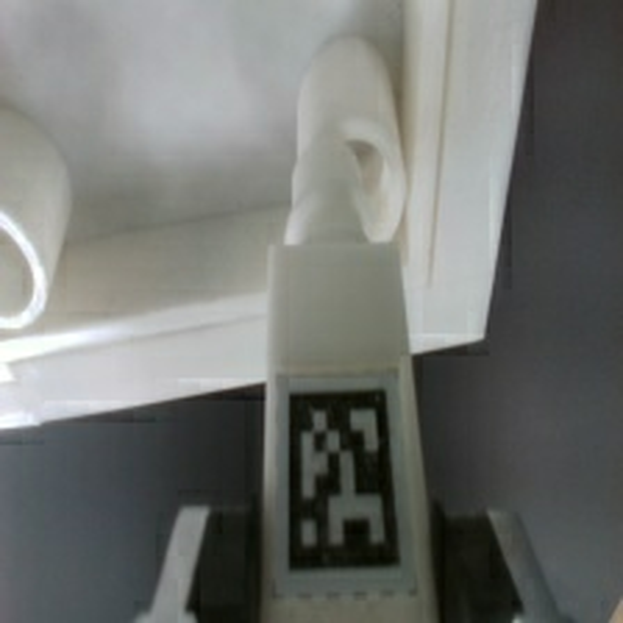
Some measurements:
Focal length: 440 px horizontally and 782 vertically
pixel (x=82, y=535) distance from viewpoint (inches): 11
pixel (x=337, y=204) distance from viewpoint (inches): 4
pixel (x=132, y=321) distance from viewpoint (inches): 6
